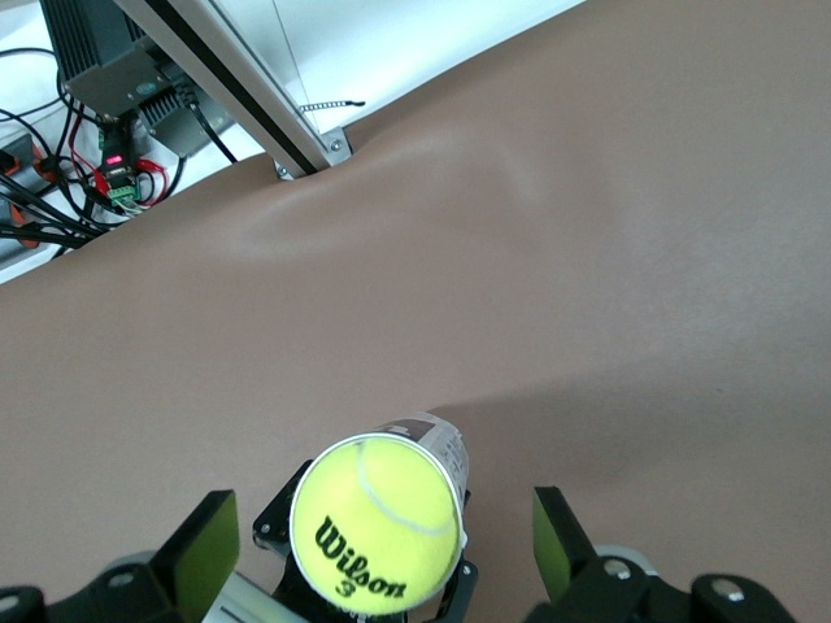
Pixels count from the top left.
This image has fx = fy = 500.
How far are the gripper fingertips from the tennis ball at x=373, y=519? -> Around 1.2 centimeters, I'd say.
